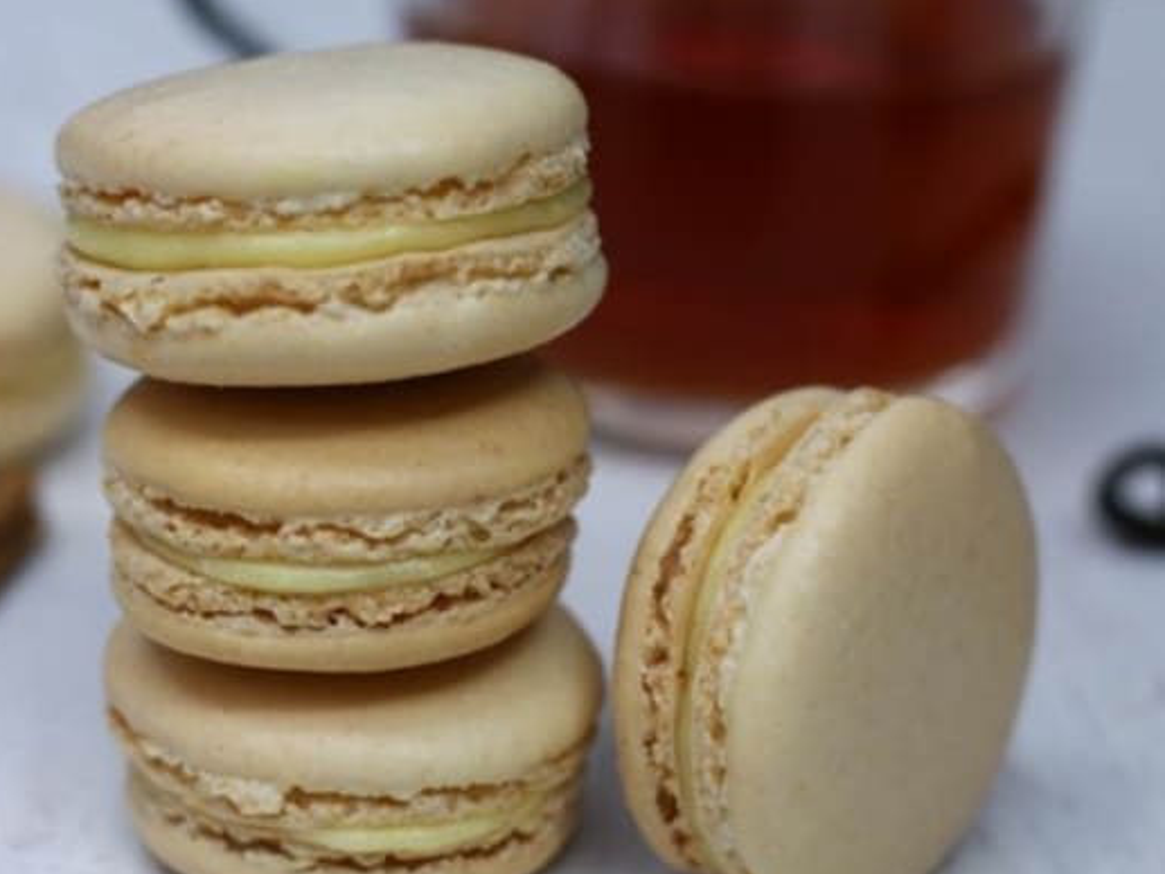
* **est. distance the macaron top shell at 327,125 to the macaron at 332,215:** 8 millimeters
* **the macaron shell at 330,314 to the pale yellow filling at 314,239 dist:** 6 millimeters
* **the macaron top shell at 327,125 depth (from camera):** 317 millimeters
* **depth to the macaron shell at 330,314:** 317 millimeters
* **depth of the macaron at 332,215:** 317 millimeters
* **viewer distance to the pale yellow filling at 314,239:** 317 millimeters
